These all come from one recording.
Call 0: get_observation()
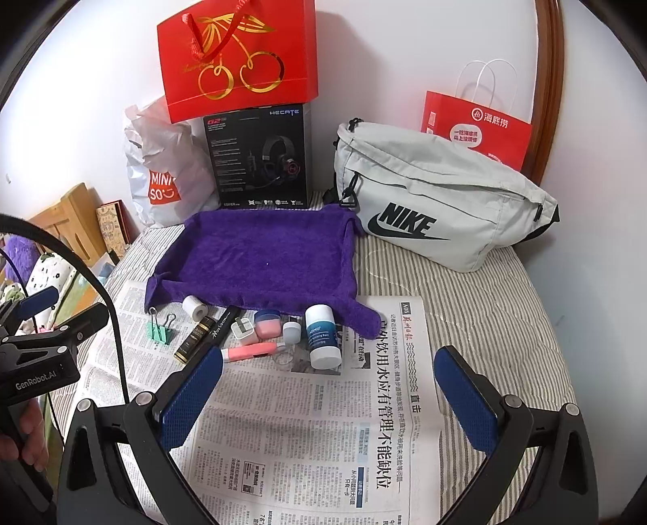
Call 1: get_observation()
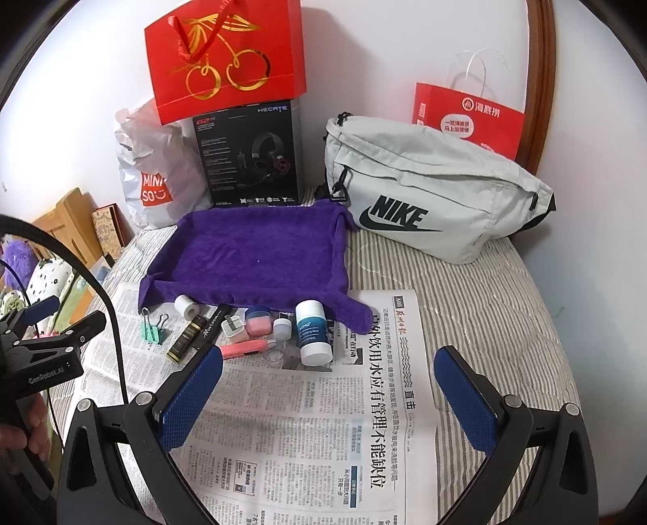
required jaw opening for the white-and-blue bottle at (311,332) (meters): 0.036
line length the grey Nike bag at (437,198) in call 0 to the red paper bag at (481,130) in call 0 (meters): 0.209
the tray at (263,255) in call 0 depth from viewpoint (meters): 0.420
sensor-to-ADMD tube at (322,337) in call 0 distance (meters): 0.277
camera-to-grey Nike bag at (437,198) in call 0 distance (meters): 0.346
